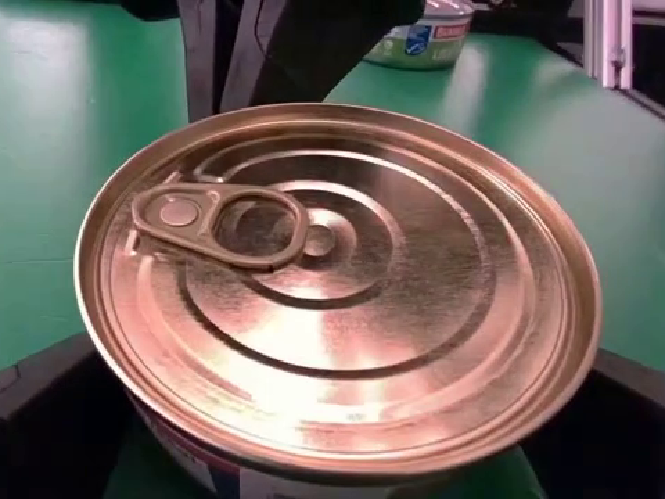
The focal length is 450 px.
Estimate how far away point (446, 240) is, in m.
0.086
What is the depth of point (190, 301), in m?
0.073
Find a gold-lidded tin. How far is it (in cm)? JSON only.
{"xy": [358, 365], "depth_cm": 6.6}
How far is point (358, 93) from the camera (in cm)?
26.4
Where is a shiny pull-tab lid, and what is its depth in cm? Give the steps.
Location: (176, 208)
Opposite edges: (133, 216), (306, 232)
Size in pixels = sqrt((306 - 133)**2 + (232 - 216)**2) = 174 px
Real size ~ 3.2 cm
Depth = focal length * real size / size in pixels = 450 * 3.2 / 174 = 8.3 cm
